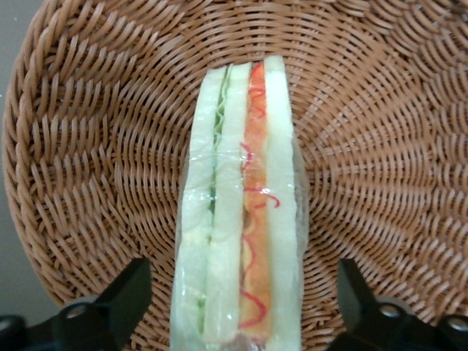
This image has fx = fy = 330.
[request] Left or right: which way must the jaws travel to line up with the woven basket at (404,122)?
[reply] Right.
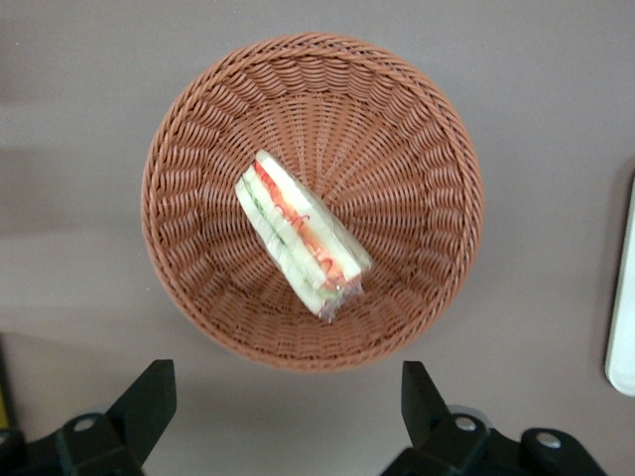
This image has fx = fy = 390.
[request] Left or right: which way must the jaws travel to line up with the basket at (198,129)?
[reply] Left.
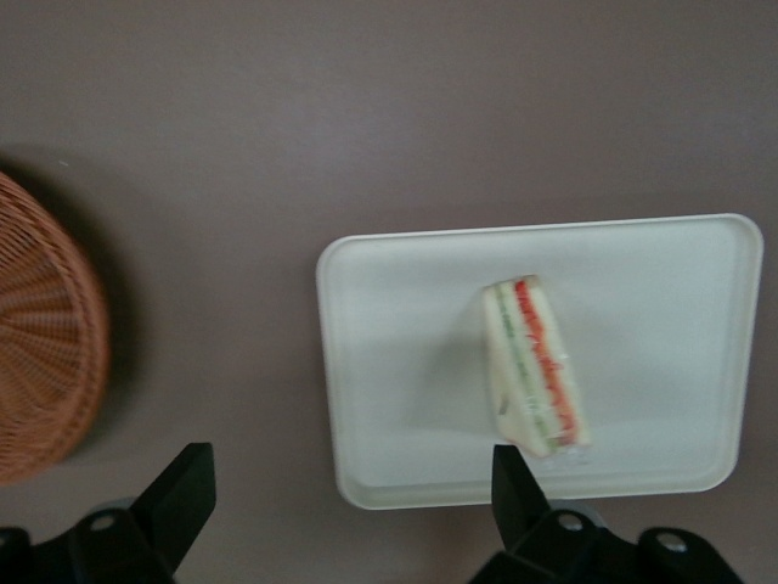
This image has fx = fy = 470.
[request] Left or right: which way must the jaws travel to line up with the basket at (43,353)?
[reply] Left.
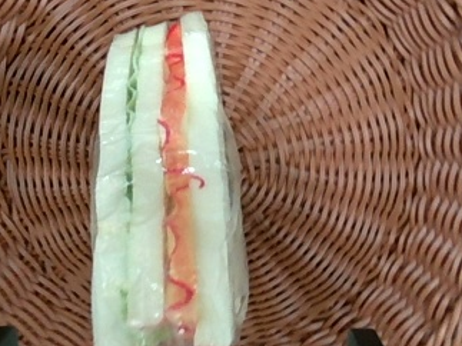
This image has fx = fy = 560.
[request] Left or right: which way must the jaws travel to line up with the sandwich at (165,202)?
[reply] Left.
